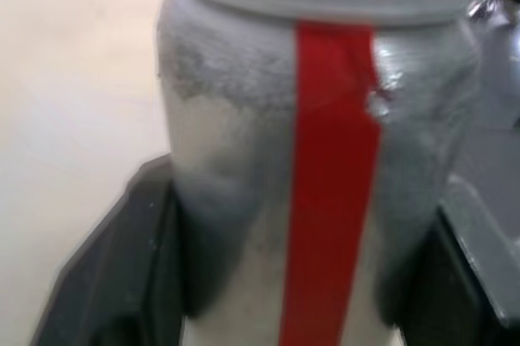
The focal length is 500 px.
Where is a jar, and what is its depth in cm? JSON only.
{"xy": [319, 59], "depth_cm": 5.7}
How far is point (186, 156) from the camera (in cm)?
6.7
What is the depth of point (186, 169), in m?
0.068
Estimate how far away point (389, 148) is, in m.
0.059
